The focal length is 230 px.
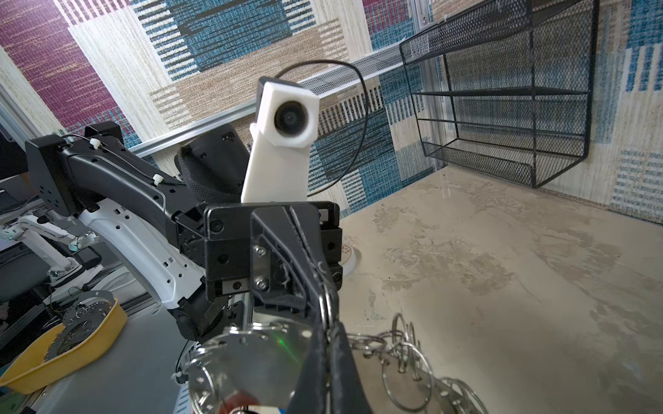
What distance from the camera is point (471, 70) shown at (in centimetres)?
60.0

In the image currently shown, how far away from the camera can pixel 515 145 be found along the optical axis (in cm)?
56.7

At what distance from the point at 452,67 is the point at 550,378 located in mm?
668

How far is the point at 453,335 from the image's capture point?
13.64 inches

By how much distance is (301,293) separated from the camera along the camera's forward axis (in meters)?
0.114

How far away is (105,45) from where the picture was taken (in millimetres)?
533

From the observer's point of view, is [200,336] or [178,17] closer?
[200,336]

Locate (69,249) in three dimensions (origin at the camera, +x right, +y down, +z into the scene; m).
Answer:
(-1.170, 0.194, 1.050)

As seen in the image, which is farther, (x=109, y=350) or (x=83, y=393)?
(x=109, y=350)

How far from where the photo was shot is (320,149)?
733 mm

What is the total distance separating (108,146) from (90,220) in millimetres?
121

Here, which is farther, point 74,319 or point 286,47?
point 74,319

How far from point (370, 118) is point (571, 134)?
0.464 metres

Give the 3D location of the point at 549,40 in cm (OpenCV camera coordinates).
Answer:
(41.3, -28.5, 43.3)

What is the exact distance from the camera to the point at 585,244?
0.389m

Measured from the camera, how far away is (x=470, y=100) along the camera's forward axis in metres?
0.641

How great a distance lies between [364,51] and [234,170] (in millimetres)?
628

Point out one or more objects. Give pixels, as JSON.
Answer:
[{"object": "thin wire ring", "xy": [325, 307]}]
